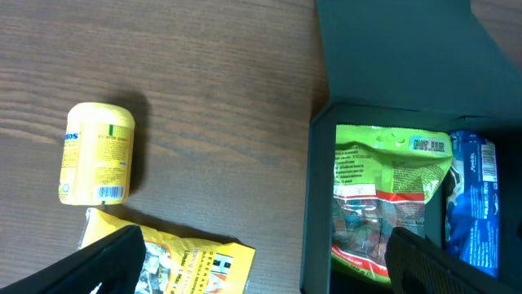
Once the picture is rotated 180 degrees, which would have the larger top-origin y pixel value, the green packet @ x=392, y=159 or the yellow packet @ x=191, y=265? the green packet
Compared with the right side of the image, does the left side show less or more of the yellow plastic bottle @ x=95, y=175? more
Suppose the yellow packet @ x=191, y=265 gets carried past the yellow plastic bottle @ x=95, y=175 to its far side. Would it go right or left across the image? left
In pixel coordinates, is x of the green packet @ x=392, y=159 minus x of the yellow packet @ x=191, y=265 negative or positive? positive
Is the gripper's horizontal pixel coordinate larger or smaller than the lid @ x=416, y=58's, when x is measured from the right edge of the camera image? larger
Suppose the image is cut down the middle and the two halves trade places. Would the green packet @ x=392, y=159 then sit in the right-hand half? no
